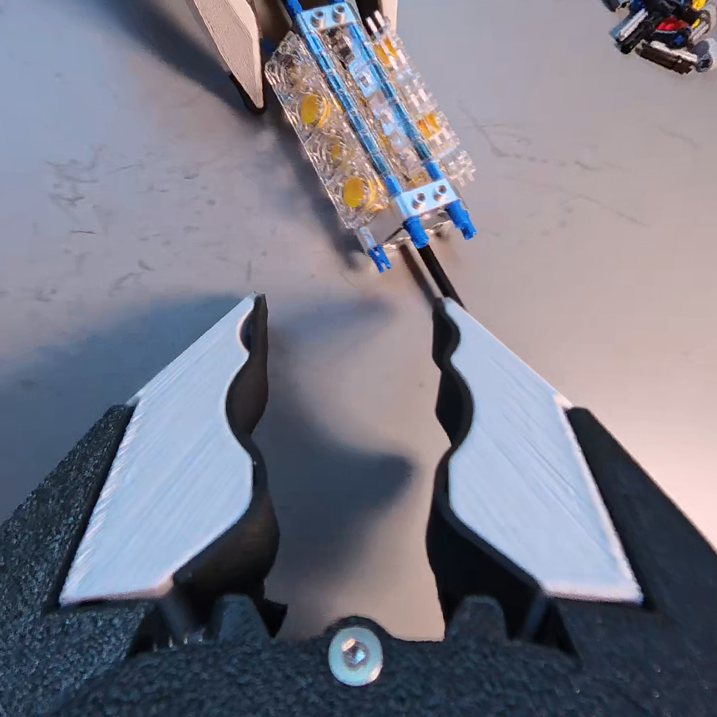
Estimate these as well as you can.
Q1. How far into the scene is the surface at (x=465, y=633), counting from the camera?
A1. approximately 2.3 in

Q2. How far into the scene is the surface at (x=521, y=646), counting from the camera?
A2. approximately 2.1 in

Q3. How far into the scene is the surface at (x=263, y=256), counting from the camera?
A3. approximately 6.4 in

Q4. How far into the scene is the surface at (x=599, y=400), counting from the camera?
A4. approximately 6.8 in

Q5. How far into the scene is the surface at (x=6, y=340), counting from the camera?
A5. approximately 5.5 in

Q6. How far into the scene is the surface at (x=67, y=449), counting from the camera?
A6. approximately 5.4 in

